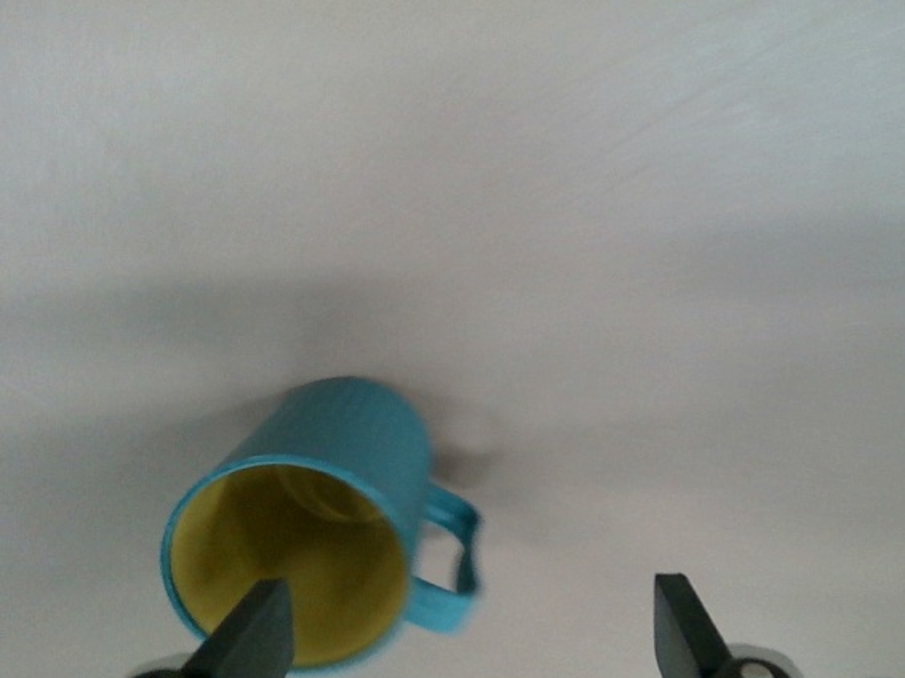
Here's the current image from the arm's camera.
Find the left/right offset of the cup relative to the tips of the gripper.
left 79 millimetres

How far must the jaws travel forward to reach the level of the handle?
approx. 87 millimetres

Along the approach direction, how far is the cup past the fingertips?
approx. 126 millimetres

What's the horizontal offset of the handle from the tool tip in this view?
left 20 millimetres

